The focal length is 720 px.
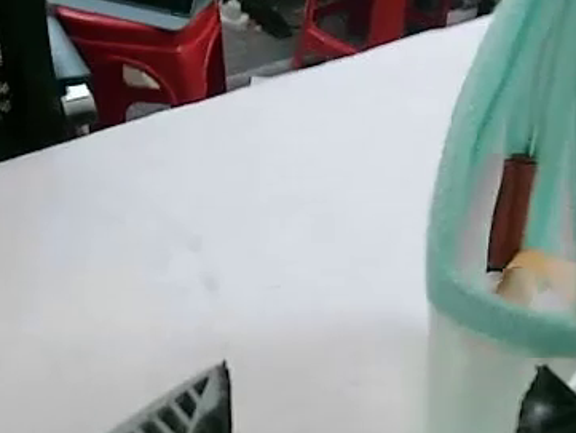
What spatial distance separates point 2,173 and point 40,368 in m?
0.148

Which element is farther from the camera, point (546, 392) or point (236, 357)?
point (236, 357)

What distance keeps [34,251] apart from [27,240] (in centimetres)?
1.0

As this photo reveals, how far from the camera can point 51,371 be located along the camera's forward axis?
31.8 centimetres

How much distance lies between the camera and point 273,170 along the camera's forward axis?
0.438 m

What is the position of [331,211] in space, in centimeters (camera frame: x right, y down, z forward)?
(2.5, -0.3, 41.2)

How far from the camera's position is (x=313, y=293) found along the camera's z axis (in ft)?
1.196

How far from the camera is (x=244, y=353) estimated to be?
0.332 meters

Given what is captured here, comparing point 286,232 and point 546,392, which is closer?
point 546,392

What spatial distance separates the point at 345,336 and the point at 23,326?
0.153 m

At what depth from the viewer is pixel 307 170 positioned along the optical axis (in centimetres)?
44.0

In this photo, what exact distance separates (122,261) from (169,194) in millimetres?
59

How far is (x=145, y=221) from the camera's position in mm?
396

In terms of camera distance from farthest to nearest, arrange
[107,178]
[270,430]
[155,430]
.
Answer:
[107,178], [270,430], [155,430]

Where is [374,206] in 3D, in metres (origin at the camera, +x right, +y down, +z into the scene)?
(0.050, -0.005, 0.419)

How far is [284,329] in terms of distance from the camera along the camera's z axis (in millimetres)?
345

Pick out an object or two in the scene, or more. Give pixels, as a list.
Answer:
- pouch [527,149]

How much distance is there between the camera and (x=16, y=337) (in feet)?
1.086
